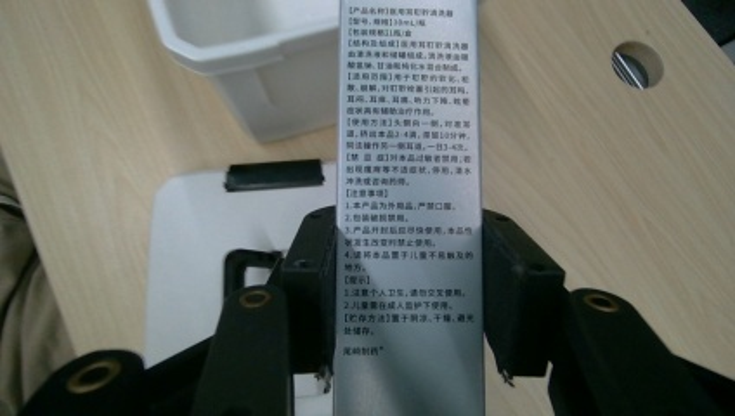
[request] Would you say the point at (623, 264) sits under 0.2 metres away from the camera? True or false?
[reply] false
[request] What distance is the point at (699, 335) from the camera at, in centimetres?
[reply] 29.0 centimetres
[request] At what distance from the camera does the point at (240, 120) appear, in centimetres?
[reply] 25.6 centimetres
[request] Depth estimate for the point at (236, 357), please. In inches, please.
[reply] 2.1 inches
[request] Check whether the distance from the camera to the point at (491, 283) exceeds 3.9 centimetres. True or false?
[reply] true
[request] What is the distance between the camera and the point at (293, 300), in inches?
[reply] 2.8 inches
